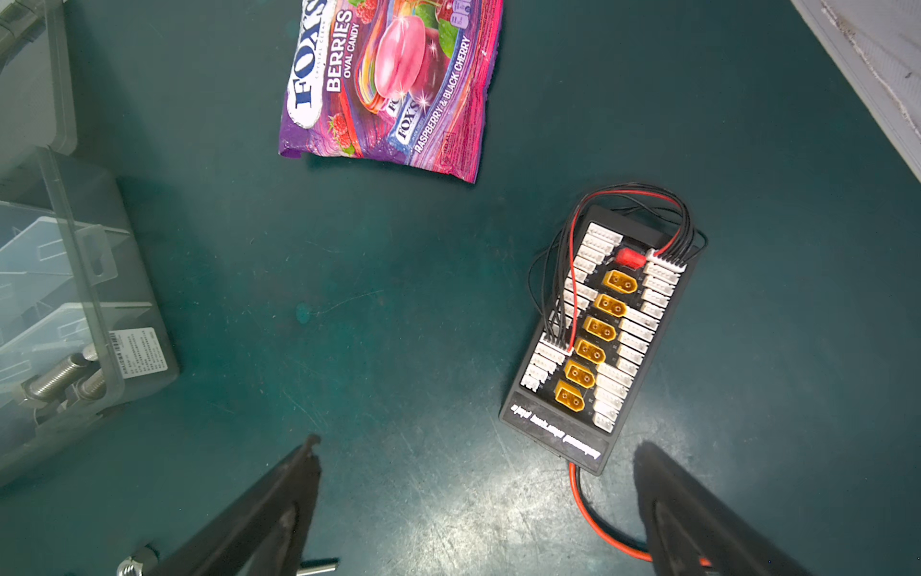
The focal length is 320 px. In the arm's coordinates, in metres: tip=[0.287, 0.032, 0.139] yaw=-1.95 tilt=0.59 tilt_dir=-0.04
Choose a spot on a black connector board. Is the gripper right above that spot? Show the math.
Black connector board: at (548, 409)
Going straight down, the gripper lands at: (511, 380)
Offset right in the picture ≈ 0.022 m
Offset up in the picture ≈ -0.015 m
Picture right, in the arm's axes = (cos(yaw), sin(yaw)) = (cos(-1.95), sin(-1.95)) = (-0.370, -0.929)
Picture up, in the arm's axes = (-sin(yaw), cos(yaw)) = (0.929, -0.370)
Move = offset right × picture right + offset up × picture up = 0.022 × (-0.370, -0.929) + (-0.015) × (0.929, -0.370) = (-0.022, -0.015) m
Goal = tip + move = (0.287, 0.032) + (-0.022, -0.015) = (0.265, 0.017) m
Distance to move = √((-0.022)² + (-0.015)²) = 0.027 m
Lined up (within 0.02 m)? 0.027 ≥ 0.02, so no
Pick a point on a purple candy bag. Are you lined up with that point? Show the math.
Purple candy bag: at (391, 68)
Going straight down, the gripper lands at: (511, 380)
Offset right in the picture ≈ -0.073 m
Offset up in the picture ≈ 0.189 m
Picture right, in the arm's axes = (cos(yaw), sin(yaw)) = (cos(-1.95), sin(-1.95)) = (-0.370, -0.929)
Picture up, in the arm's axes = (-sin(yaw), cos(yaw)) = (0.929, -0.370)
Move = offset right × picture right + offset up × picture up = -0.073 × (-0.370, -0.929) + 0.189 × (0.929, -0.370) = (0.203, -0.002) m
Goal = tip + move = (0.287, 0.032) + (0.203, -0.002) = (0.490, 0.030) m
Distance to move = √(0.203² + (-0.002)²) = 0.203 m
Lined up (within 0.02 m)? 0.203 ≥ 0.02, so no
